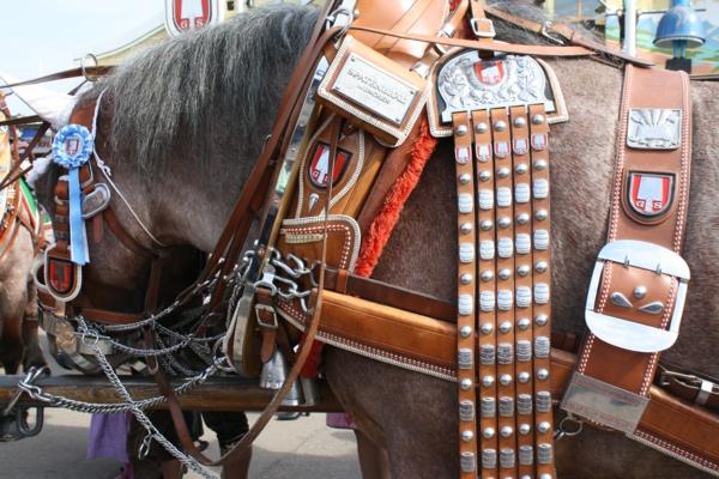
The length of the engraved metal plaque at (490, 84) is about 0.5 ft.
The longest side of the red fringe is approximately 1.4 ft.
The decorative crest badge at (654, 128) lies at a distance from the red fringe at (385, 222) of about 1.4 ft.
